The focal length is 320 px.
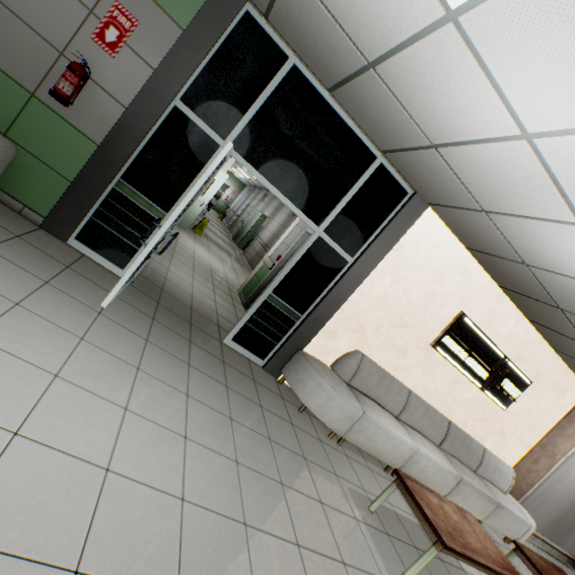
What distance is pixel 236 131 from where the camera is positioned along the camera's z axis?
12.1 ft

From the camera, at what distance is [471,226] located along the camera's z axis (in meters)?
4.21

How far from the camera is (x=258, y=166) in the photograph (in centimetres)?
391

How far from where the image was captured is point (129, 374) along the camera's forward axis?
257 centimetres

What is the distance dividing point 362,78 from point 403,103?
476mm

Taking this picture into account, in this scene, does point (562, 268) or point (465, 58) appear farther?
point (562, 268)

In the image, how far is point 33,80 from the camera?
306 centimetres

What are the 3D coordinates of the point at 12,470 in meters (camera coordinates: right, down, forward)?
(-1.26, 0.84, 1.47)

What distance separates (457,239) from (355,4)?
351 cm

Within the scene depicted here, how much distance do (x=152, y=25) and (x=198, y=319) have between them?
11.2 feet

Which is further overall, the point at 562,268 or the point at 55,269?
the point at 562,268

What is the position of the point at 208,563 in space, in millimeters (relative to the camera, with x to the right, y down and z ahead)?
(-436, 1501, 1807)

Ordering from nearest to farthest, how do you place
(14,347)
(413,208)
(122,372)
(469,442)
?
(14,347)
(122,372)
(413,208)
(469,442)

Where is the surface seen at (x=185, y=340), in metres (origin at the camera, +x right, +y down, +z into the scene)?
(-1.20, 0.61, 3.75)

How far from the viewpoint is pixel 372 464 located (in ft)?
15.7

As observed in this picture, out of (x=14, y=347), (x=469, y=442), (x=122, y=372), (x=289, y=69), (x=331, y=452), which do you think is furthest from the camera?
(x=469, y=442)

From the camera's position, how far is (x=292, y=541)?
2409 mm

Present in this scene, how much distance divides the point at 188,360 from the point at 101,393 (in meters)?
1.24

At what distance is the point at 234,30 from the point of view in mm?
3386

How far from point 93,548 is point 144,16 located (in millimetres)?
4273

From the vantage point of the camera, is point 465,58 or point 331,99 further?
point 331,99

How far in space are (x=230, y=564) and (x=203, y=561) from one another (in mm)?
195

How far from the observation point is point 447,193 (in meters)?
3.88
